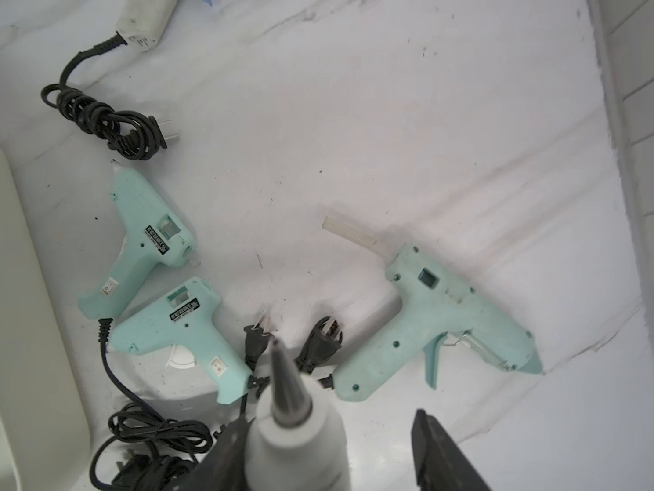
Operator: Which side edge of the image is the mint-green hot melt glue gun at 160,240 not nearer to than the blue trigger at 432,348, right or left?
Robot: Right.
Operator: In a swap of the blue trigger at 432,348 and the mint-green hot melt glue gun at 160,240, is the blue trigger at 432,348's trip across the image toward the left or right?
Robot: Left.
